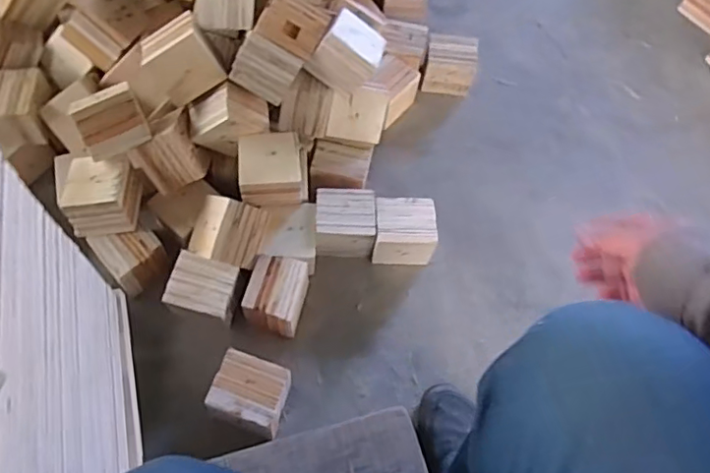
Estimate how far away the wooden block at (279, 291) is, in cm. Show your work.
Edge pixels: (287, 257), (267, 330)
Real span ≈ 11.8 cm
Apparent span = √((287 - 267)² + (330 - 257)²) = 76 px
Focal length ≈ 570 px
Depth = focal length × real span / apparent span = 570 × 11.8 / 76 = 88.5 cm
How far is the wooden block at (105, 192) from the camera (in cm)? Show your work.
Edge pixels: (57, 196), (142, 196)
Real span ≈ 13.4 cm
Apparent span = 142 - 57 = 85 px
Depth = focal length × real span / apparent span = 570 × 13.4 / 85 = 89.9 cm
